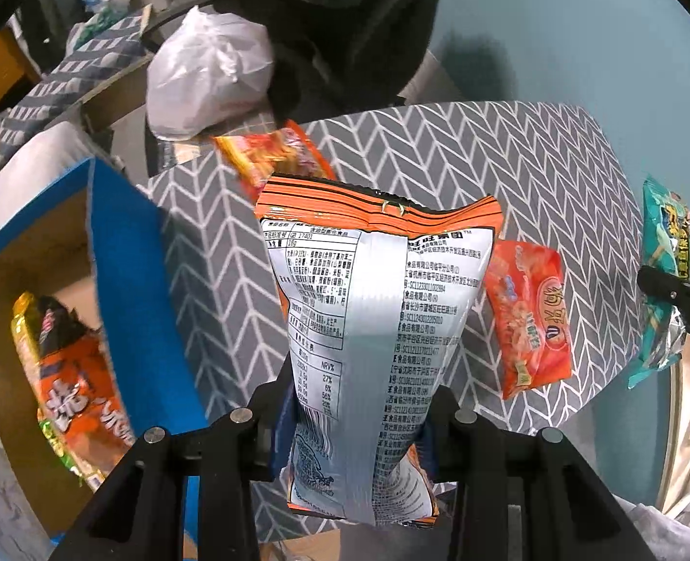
Of the blue-edged cardboard box at pixel <109, 265> and the grey chevron table at pixel <523, 158>, the shallower in depth is the blue-edged cardboard box.
Of the orange-and-silver snack bag at pixel <378, 323> and the red-orange snack bag at pixel <531, 314>, the one sitting further away is the red-orange snack bag.
With the spot at <402, 361> set to zero depth, the white plastic bag at pixel <207, 70> sits at 0.28 m.
Between the spot at <522, 163> and the spot at <509, 349>, the more distant from the lens is the spot at <522, 163>.
The photo places the spot at <355, 329> at a depth of 0.07 m.
The range from the camera to the spot at <170, 122> is 0.40 m.
The camera sees the spot at <322, 308> at a depth of 0.08 m.
In camera coordinates, the spot at <261, 508> has a depth of 0.21 m.
